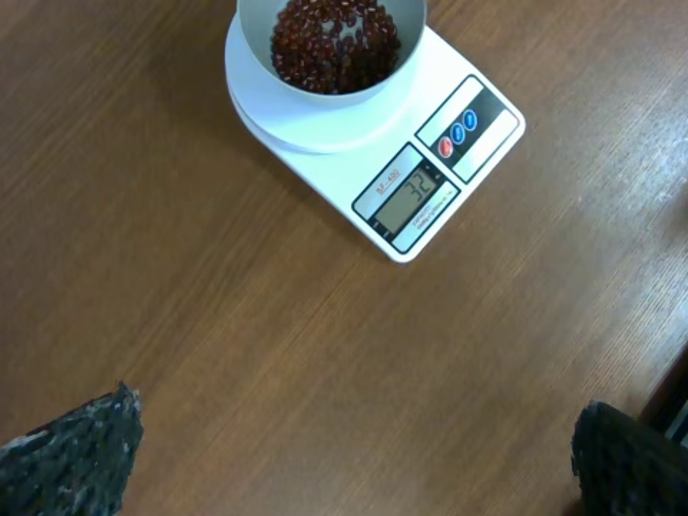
Q: From the camera, how far is point [397, 32]?
A: ~33.3 cm.
Q: Estimate the camera's range to point [326, 35].
A: ~33.0 cm.
Q: what is distance of point [552, 328] to the camera
A: ~35.9 cm.
Q: Tell me the distance from the viewpoint to point [627, 326].
A: ~35.8 cm.
